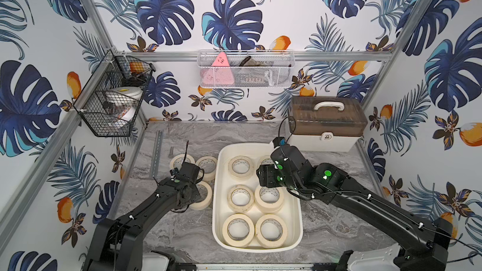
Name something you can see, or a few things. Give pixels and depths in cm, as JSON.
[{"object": "pink triangular object", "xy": [220, 73], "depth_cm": 88.6}, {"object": "black wire basket", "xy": [110, 101], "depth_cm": 82.4}, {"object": "brown lidded storage box", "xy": [328, 124], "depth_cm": 97.0}, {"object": "white object in basket", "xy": [120, 101], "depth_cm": 82.2}]
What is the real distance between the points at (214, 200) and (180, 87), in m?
0.598
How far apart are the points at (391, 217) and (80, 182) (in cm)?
92.1
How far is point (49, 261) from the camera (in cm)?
63.7
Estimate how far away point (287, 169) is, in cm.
53.8
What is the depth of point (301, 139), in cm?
102.5
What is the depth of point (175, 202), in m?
0.603
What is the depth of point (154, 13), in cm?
83.5
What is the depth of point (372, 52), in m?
0.954
